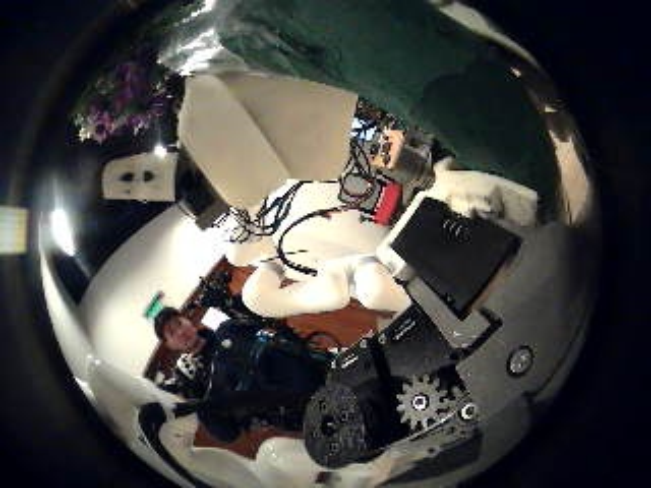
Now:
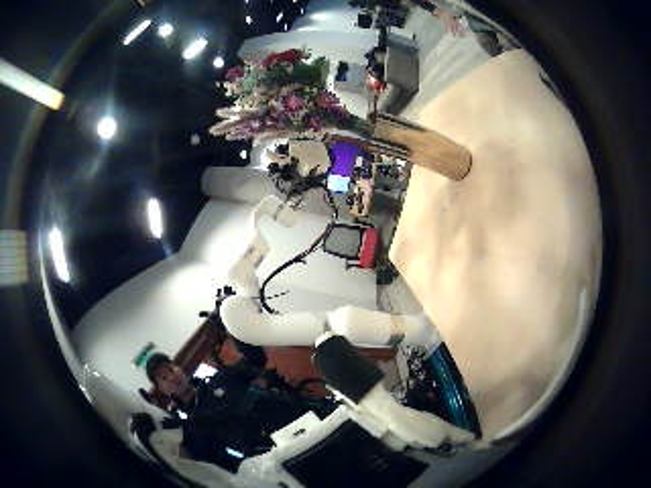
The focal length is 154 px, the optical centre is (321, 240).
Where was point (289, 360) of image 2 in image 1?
hidden
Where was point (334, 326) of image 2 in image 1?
[362, 286]
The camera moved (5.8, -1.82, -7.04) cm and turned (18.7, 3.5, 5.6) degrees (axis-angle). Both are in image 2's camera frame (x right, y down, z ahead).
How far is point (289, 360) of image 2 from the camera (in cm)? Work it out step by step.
Match in image 1: hidden, so can't triangulate
Depth by eye ≈ 144.4 cm
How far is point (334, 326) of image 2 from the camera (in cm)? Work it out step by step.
Match in image 1: (362, 286)
Lens distortion: too large to triangulate
Depth by eye ≈ 37.5 cm
